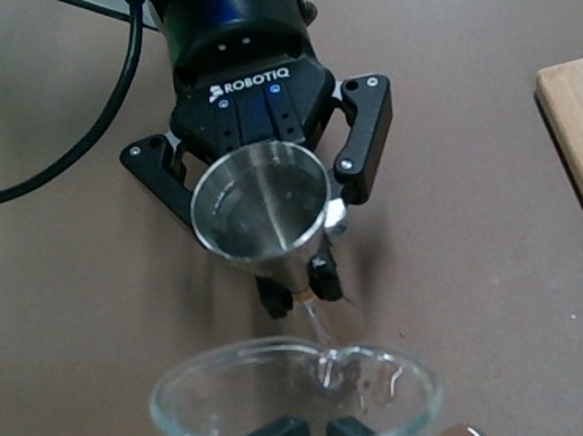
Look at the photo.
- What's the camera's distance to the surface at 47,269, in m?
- 0.425 m
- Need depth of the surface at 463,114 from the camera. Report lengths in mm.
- 388 mm
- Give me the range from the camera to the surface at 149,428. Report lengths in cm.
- 34.5 cm
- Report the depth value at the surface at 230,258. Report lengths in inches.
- 7.9 in
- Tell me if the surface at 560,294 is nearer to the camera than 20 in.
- Yes
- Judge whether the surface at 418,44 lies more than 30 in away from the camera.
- No
